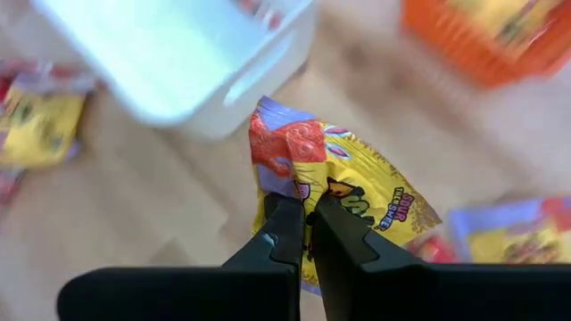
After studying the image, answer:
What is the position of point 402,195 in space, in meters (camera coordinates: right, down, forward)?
(0.048, 0.015, 0.118)

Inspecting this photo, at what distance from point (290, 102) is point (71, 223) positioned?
205 mm

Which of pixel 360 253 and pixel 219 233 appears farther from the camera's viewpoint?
pixel 219 233

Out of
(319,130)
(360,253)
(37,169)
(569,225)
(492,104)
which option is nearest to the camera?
(360,253)

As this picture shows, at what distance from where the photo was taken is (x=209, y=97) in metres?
0.158

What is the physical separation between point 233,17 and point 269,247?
237 millimetres

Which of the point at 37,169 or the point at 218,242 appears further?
the point at 37,169

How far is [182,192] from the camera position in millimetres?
232

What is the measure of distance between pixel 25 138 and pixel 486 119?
357 mm

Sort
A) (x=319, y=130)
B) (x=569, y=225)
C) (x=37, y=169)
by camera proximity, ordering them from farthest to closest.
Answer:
(x=37, y=169) > (x=569, y=225) > (x=319, y=130)

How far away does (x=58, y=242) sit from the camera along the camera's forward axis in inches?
9.21

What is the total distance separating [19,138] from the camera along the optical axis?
0.225 m

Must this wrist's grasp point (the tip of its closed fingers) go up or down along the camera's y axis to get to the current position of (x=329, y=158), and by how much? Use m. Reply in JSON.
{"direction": "up", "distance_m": 0.019}

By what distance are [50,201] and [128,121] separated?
0.305 ft

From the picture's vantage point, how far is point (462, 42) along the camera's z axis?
19.7 cm

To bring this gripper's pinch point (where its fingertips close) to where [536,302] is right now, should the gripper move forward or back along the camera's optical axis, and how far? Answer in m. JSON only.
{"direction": "back", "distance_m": 0.072}

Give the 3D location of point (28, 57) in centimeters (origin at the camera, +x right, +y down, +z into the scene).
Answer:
(-23.9, -9.5, 26.8)

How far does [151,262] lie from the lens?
0.736 ft

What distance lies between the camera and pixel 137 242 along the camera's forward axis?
0.748ft

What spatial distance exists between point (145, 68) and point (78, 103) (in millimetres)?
62

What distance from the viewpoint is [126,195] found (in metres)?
0.236

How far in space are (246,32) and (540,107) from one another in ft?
0.779

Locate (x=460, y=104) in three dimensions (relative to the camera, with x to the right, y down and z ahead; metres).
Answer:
(0.137, -0.043, 0.223)

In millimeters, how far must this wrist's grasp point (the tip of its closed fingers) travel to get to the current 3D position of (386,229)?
32

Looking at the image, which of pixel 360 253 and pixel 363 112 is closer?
pixel 360 253

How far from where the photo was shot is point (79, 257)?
230 millimetres

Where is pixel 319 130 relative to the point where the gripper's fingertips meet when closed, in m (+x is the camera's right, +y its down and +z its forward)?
(0.003, -0.030, 0.001)
